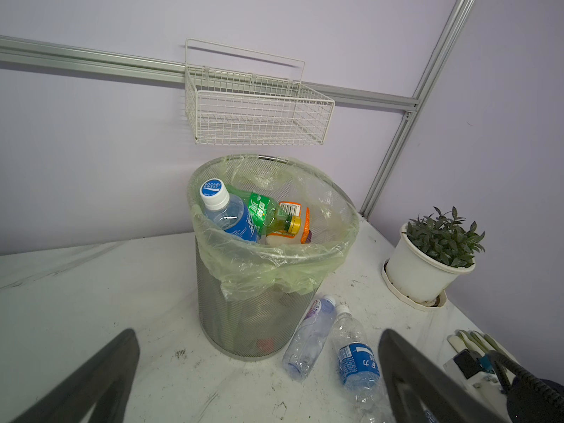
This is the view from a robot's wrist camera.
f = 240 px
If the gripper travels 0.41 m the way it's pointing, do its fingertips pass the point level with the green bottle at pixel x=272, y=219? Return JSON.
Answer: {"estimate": true}
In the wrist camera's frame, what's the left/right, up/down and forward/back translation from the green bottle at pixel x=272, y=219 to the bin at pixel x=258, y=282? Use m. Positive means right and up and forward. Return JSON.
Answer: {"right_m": -0.022, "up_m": -0.064, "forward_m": -0.111}
